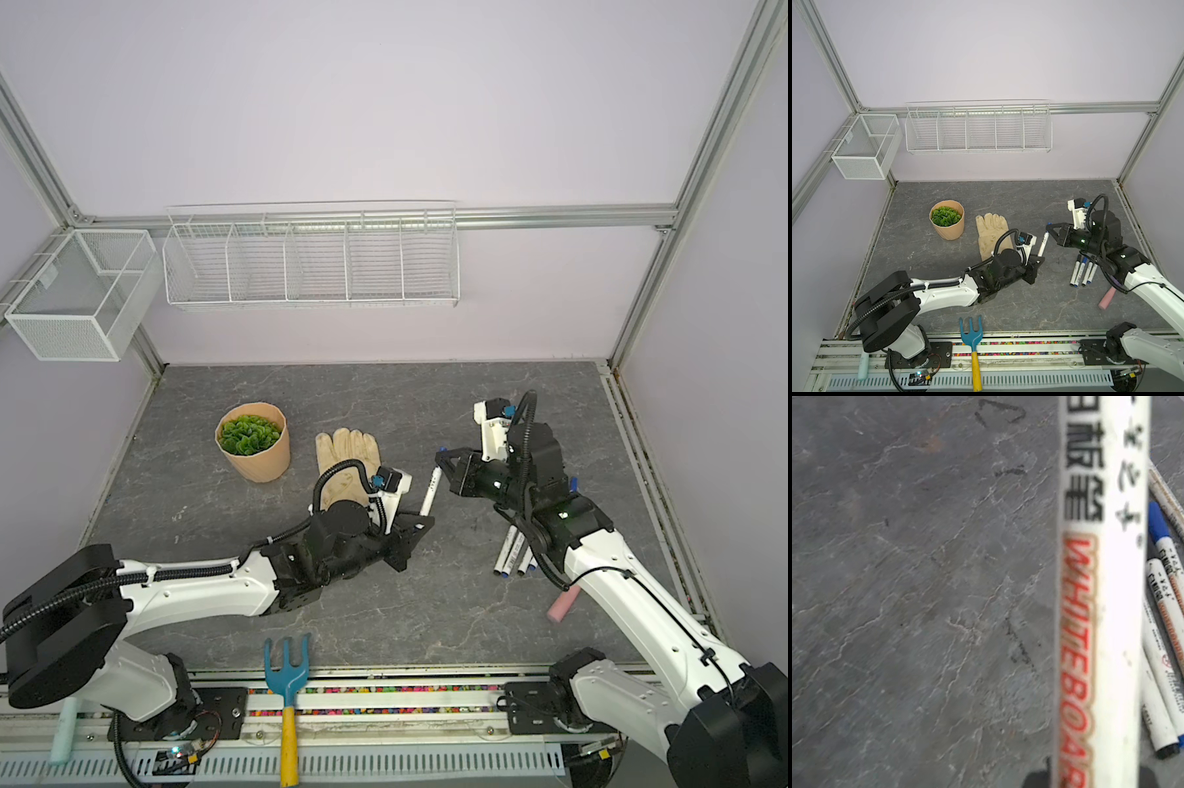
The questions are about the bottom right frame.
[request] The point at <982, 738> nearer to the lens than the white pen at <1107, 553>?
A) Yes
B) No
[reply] B
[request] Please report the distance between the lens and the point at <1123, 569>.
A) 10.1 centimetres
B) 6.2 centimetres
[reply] B
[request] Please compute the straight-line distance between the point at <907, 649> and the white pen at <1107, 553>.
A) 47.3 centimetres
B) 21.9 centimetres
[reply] B
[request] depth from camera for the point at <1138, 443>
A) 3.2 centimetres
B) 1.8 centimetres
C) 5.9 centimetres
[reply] C
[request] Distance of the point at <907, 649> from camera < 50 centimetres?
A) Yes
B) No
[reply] A
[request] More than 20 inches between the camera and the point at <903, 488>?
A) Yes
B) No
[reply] B
